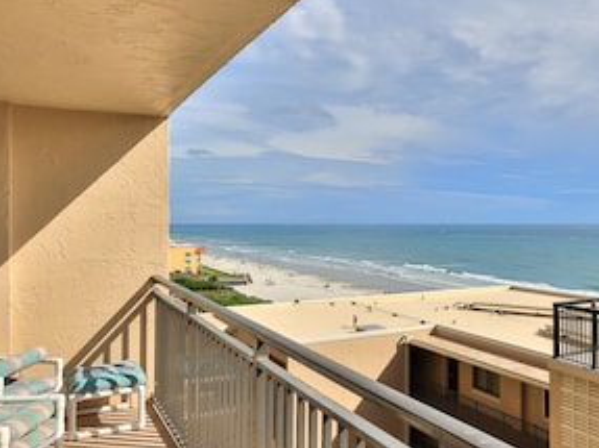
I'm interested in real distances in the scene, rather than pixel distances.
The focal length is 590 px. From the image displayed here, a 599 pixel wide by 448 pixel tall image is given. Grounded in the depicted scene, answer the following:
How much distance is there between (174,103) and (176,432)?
2.29 m

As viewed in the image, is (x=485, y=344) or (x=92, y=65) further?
(x=485, y=344)

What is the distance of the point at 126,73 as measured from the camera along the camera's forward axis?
3.72m

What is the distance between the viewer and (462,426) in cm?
104

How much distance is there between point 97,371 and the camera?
14.1 ft

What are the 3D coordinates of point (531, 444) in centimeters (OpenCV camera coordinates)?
(426, 408, 1014)

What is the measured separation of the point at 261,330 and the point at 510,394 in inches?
381

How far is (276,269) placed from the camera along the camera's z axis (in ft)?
146

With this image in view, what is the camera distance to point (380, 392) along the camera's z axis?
4.42 ft

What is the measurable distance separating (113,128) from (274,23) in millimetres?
2814

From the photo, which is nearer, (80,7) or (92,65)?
(80,7)

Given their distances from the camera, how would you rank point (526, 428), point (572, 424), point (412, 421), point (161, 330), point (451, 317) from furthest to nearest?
point (451, 317), point (526, 428), point (572, 424), point (161, 330), point (412, 421)

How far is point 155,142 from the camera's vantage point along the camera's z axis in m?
5.17

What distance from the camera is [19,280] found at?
493cm

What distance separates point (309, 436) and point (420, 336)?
1107cm

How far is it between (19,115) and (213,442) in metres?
3.16

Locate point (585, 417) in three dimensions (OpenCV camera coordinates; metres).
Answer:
(3.60, 2.46, 6.83)

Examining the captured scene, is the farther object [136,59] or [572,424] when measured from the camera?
[572,424]

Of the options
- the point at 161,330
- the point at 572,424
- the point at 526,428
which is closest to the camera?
the point at 161,330

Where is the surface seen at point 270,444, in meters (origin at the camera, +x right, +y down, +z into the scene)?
(-0.09, 0.82, 2.23)

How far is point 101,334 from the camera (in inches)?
198

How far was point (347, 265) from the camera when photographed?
48.3 meters

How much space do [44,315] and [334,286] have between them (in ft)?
101
